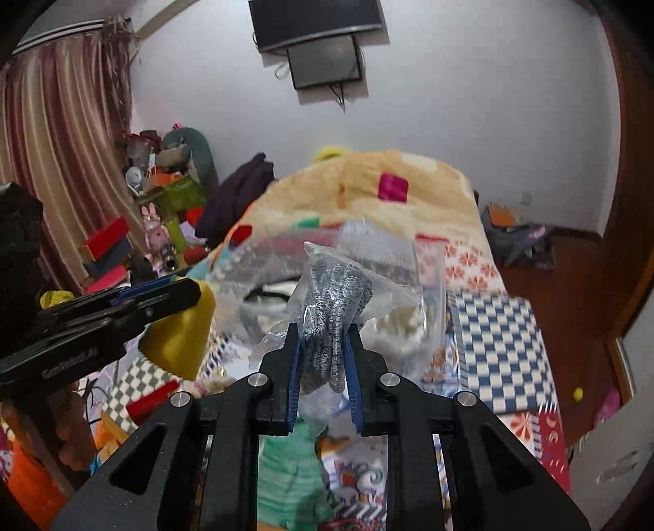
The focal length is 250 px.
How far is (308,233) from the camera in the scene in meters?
0.359

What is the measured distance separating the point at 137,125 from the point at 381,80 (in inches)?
81.23

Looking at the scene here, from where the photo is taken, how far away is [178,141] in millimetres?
1468

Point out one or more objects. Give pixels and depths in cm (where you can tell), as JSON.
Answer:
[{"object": "sponge", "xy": [180, 343], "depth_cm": 14.1}, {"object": "curtain", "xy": [61, 143]}, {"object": "cluttered side table", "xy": [164, 204], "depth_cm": 141.4}, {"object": "clear plastic bag", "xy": [333, 311]}, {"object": "bed", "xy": [499, 347], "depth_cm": 23.2}]

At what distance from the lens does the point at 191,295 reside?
5.66 inches

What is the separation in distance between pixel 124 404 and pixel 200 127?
1.900 meters

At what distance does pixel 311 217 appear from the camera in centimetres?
63.8

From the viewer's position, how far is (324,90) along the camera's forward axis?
120.2cm

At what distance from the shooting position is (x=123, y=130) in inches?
55.11

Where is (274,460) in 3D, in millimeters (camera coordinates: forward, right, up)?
(156, -35, -149)

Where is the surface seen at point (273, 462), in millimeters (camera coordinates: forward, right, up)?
(155, -36, -151)

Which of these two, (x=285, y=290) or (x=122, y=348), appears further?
(x=285, y=290)

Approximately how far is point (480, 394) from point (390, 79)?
1.486 meters

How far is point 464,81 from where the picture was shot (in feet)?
3.034

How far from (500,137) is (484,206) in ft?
1.557

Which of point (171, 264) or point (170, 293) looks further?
point (171, 264)

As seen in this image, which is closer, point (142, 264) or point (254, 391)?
point (254, 391)

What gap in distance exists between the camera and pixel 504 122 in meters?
0.976
